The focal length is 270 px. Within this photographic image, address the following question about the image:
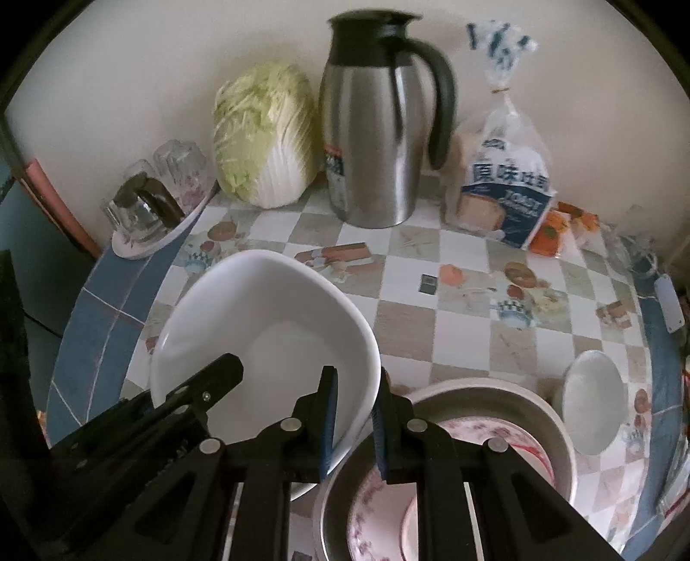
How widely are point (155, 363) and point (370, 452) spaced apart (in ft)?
0.507

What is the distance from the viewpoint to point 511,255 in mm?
312

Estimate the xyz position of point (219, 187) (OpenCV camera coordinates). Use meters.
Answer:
(-0.241, -0.217, 0.417)

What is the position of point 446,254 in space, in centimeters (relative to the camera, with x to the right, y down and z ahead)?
(12.4, -6.3, 31.8)

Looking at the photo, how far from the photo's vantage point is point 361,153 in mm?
255

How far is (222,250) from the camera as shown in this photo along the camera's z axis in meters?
0.346

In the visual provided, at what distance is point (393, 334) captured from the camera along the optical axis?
276mm

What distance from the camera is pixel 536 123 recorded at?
256 millimetres

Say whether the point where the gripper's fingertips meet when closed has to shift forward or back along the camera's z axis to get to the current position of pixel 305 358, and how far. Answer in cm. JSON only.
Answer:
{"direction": "forward", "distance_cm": 2.2}

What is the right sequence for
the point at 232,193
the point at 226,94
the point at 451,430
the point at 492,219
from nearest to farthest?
the point at 451,430 < the point at 226,94 < the point at 492,219 < the point at 232,193

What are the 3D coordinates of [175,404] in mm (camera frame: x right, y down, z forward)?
(-74, 43, 89)

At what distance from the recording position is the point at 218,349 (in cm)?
14.3

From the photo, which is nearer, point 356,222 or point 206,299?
point 206,299

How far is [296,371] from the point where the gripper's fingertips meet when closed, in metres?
0.039

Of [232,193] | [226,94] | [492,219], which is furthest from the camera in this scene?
[232,193]

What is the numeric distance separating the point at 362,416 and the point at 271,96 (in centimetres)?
29.9

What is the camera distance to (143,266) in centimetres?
35.2

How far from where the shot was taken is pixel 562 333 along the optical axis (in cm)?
25.7

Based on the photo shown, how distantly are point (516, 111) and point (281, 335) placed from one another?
340 mm

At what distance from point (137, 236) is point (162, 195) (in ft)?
0.353

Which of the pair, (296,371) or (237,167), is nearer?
(296,371)

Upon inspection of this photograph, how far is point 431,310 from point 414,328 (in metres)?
0.029

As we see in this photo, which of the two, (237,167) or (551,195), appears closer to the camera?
(551,195)

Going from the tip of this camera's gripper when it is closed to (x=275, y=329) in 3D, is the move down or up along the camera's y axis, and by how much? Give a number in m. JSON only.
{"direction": "up", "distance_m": 0.021}

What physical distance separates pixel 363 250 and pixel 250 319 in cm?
21.0

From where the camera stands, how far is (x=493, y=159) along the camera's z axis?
0.730 feet

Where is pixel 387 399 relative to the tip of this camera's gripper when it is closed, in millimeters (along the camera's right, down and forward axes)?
(12, -3, -40)
